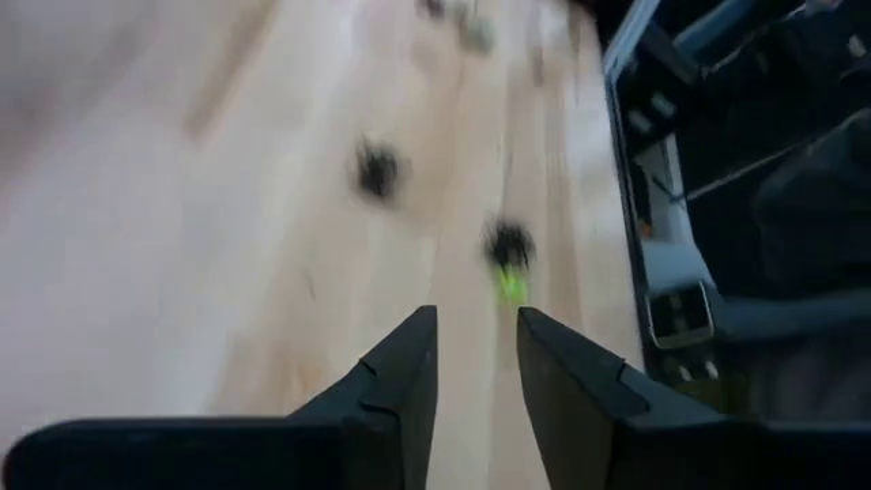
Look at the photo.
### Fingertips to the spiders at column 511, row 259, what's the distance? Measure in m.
0.179m

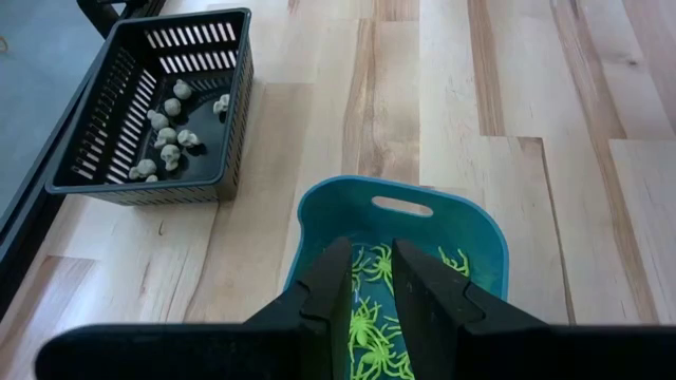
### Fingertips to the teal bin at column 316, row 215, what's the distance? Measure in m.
0.084m

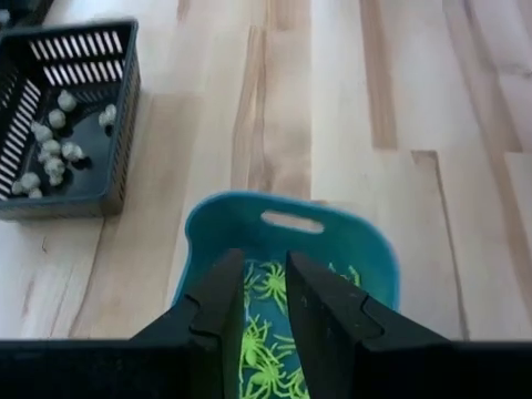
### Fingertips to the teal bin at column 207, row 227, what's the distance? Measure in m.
0.088m

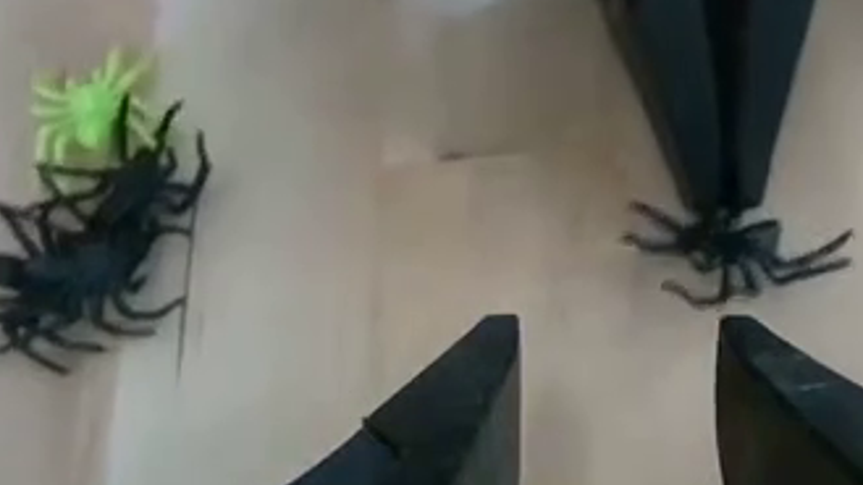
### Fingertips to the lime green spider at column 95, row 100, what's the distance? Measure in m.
0.115m

